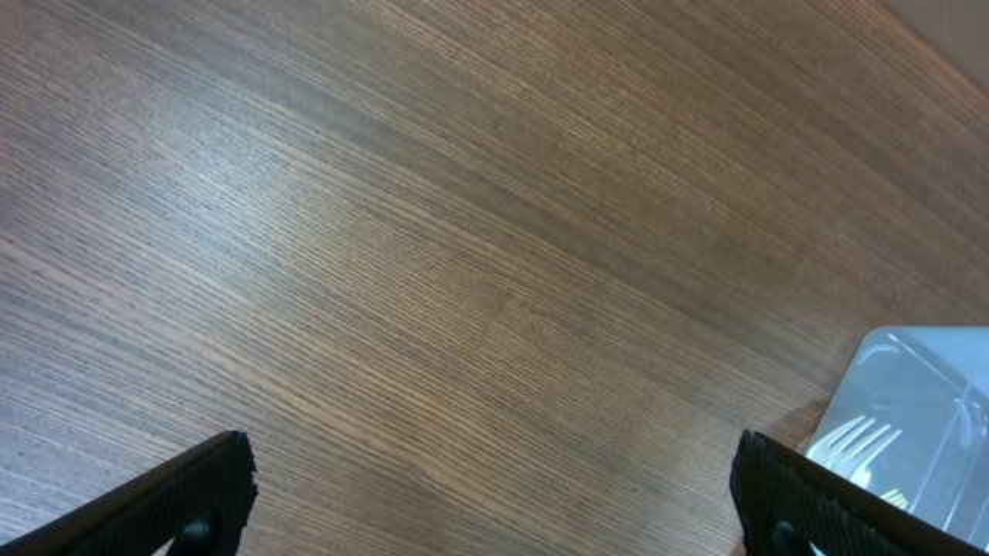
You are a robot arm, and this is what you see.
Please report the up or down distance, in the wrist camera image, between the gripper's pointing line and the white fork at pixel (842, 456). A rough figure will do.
Offset is 0.15 metres down.
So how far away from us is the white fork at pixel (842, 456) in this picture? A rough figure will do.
Maybe 0.29 metres.
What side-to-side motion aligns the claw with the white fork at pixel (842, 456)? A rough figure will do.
That's 0.20 metres to the right.
